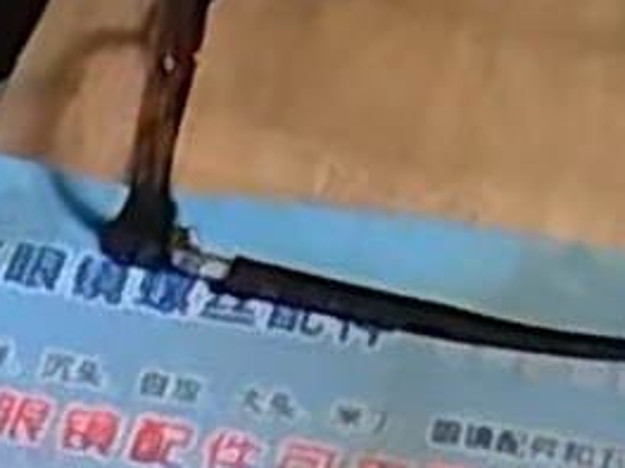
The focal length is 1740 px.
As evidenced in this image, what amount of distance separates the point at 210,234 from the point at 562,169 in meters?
0.08

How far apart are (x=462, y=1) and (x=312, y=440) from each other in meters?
0.12

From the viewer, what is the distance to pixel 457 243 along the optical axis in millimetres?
336

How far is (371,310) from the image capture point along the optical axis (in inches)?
13.09

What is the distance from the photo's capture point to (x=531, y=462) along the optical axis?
0.32 m

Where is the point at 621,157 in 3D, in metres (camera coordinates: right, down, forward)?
(0.065, -0.016, 0.365)

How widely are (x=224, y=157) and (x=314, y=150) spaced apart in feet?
0.06

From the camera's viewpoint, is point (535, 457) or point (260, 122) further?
point (260, 122)

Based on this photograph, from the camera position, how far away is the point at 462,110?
14.73 inches

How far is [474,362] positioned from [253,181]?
6.2 cm

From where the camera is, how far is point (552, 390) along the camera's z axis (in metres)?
0.33

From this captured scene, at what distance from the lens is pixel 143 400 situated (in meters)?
0.32

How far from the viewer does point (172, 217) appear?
1.108ft

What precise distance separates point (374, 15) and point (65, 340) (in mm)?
109

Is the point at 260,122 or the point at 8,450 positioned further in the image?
the point at 260,122

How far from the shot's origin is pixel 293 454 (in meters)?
0.32

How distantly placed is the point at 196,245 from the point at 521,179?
0.231ft

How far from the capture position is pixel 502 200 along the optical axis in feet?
1.16

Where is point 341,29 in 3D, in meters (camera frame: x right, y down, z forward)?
(0.006, -0.046, 0.389)

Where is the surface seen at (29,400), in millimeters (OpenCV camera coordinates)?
(-51, 30, 323)
